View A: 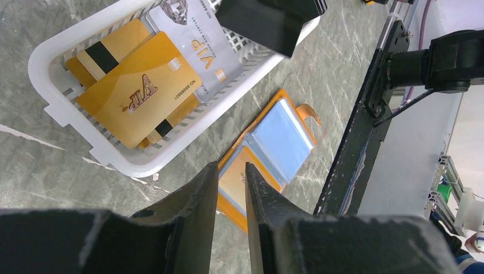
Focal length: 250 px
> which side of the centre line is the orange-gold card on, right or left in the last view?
Left
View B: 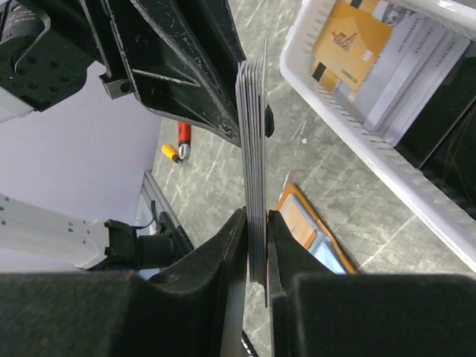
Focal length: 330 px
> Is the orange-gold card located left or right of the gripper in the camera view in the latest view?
Right
